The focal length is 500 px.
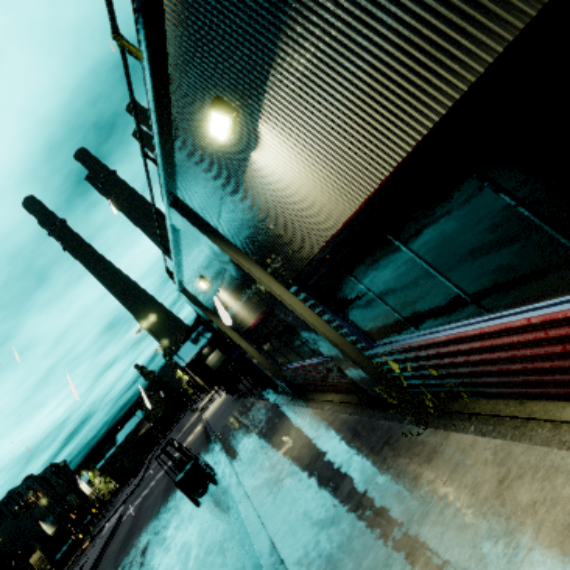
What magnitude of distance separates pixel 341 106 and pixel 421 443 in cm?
462

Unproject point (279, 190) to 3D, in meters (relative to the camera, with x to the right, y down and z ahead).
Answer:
(-0.08, -1.07, 5.49)

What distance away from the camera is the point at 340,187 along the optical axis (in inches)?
182

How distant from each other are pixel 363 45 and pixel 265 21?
808 mm

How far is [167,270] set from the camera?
16875 millimetres

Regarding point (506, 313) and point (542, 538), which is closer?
point (542, 538)

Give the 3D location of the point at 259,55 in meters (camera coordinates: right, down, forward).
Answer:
(-0.21, -1.81, 3.74)

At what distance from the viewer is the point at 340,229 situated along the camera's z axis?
17.4 feet

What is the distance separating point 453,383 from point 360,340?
1.55 meters

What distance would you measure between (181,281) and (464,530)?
36.9ft

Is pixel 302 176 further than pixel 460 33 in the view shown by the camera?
Yes

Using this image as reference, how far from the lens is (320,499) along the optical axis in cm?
820

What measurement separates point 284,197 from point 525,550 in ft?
12.0

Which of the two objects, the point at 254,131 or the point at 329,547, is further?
the point at 329,547

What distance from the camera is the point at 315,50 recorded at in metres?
3.33

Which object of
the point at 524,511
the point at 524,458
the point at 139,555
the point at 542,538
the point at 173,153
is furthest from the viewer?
the point at 139,555

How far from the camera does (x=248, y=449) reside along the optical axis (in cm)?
1631

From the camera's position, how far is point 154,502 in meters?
31.9

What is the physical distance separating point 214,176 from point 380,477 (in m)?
4.46

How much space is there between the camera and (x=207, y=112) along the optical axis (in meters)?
5.08

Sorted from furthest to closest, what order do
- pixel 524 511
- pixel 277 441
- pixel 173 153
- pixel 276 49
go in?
pixel 277 441, pixel 173 153, pixel 524 511, pixel 276 49

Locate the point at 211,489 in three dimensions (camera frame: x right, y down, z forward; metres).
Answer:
(-2.77, 7.19, 18.45)

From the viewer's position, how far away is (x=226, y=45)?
390 centimetres
